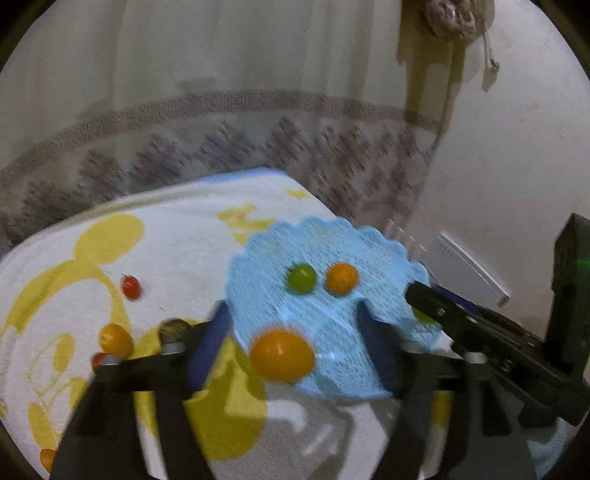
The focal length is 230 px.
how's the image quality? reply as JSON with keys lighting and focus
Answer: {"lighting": "dim to moderate, curtain backlit", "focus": "slightly soft, gripper fingers blurry"}
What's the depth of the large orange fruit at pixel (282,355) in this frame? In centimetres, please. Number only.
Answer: 9.6
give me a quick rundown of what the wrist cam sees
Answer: A light blue scalloped basket or plate sits on a white and yellow patterned cloth, with a few small round fruits in and around it. A pale curtain with a patterned border hangs behind, next to a plain light wall. Black gripper parts show along the bottom and right edges.
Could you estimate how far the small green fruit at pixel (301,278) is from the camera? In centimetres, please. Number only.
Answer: 24.2
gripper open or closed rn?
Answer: It's open.
